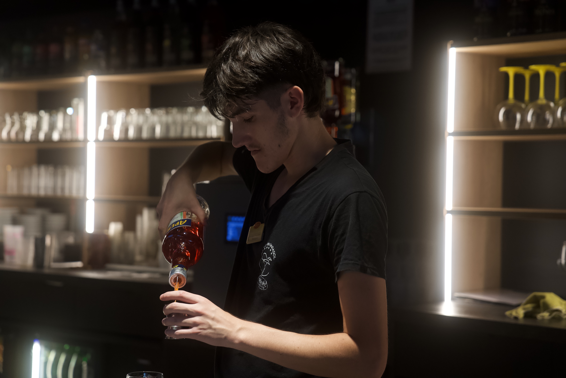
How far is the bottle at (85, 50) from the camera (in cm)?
512.4
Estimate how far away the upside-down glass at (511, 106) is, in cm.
368.6
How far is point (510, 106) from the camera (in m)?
3.63
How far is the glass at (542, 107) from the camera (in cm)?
361.5
